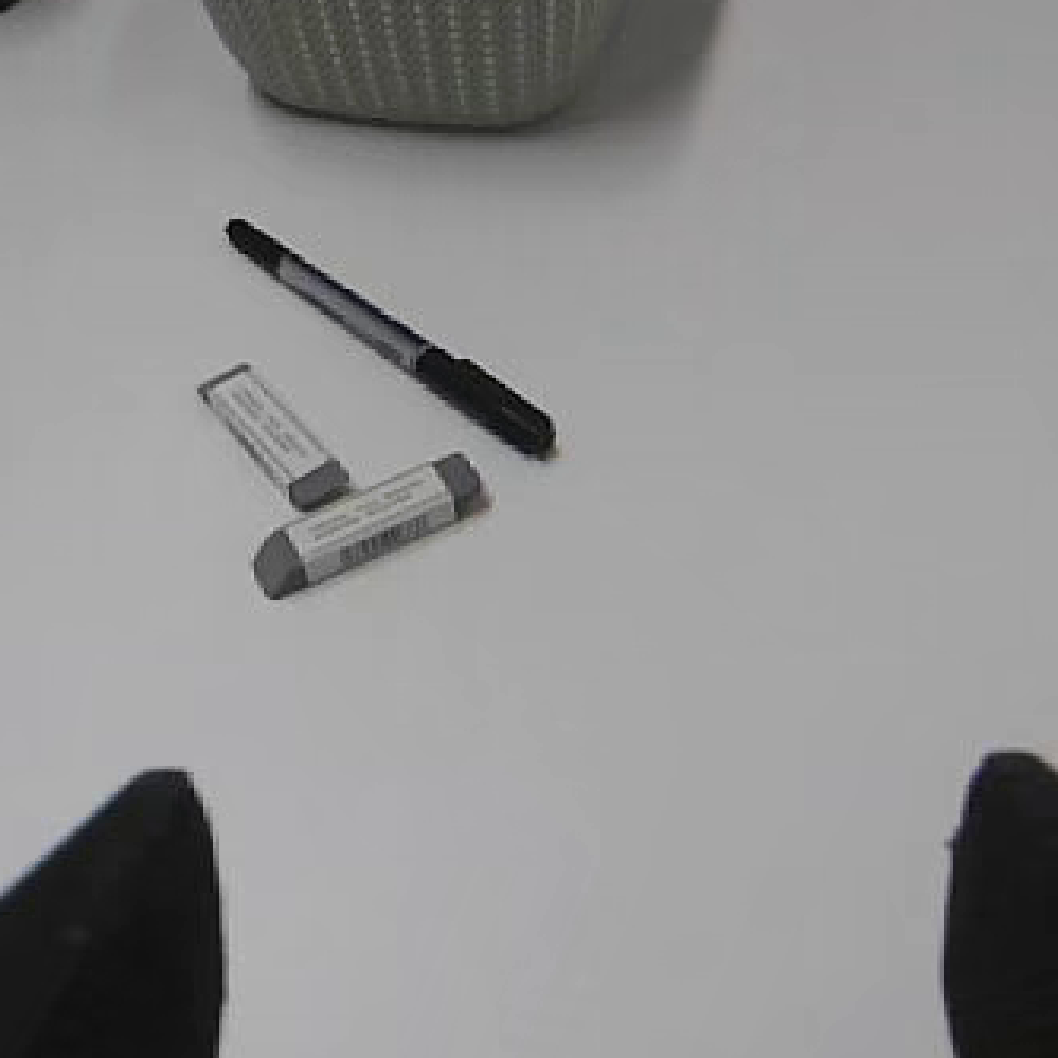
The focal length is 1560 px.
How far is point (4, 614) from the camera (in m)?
0.41
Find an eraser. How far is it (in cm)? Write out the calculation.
Pixel: (379, 519)
Edges: (258, 574), (479, 476)
Size in the image = √((479 − 258)² + (574 − 476)²) = 242 px
Real size ≈ 6.5 cm
Depth = focal length × real size / size in the image = 1560 × 6.5 / 242 = 41.9 cm
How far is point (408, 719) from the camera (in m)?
0.39
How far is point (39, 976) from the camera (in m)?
0.09
